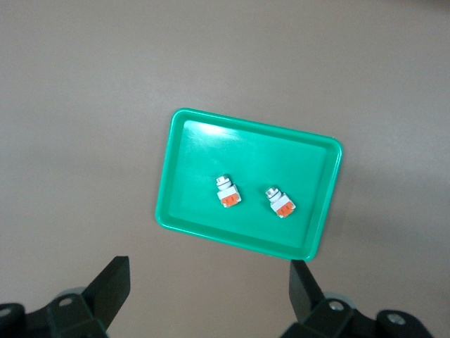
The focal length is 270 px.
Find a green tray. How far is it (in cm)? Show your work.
Pixel: (261, 156)
Edges: (163, 168), (330, 202)
Size in the image = sqrt((330 - 163)^2 + (202 - 168)^2) = 170 px
Physical size: about 33.8 cm
Depth = focal length * physical size / size in the image = 270 * 33.8 / 170 = 53.7 cm
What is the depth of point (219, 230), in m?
0.580
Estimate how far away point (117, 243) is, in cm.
61.9
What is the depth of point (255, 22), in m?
0.523
